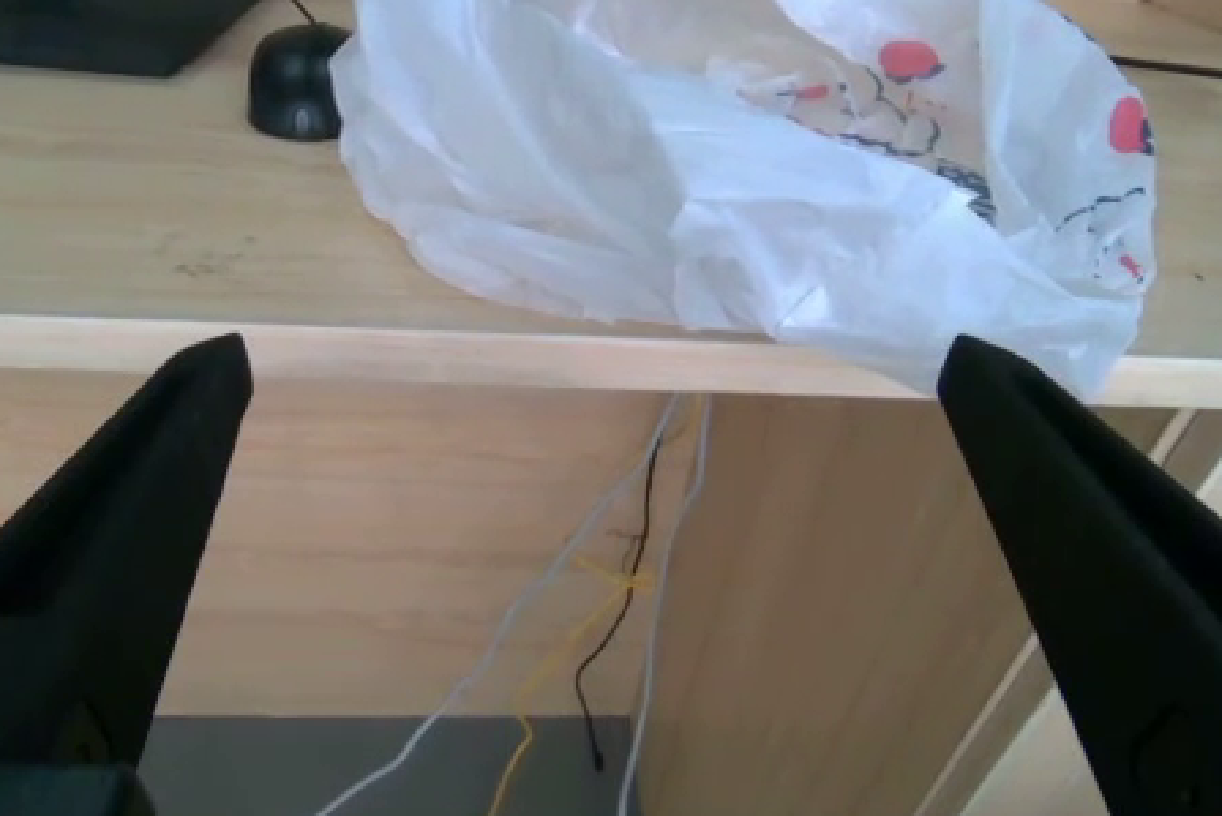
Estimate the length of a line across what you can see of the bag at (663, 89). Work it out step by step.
True span ≈ 28.5 cm
Edges: (354, 28), (1154, 188)
Span in pixels = √((1154 − 354)² + (188 − 28)²) = 816 px
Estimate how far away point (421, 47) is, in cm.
27.8
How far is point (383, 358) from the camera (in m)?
0.26
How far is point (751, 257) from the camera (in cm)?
17.6
